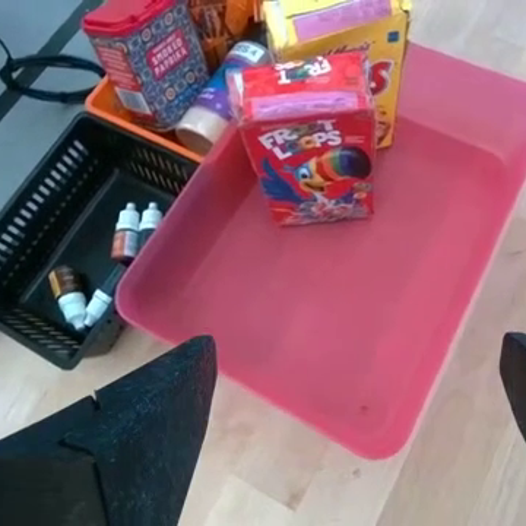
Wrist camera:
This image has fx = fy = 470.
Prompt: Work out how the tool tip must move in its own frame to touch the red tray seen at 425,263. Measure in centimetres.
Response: Right: 7.1 cm / down: 5.7 cm / forward: 22.2 cm.

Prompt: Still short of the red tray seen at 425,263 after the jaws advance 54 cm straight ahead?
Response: No.

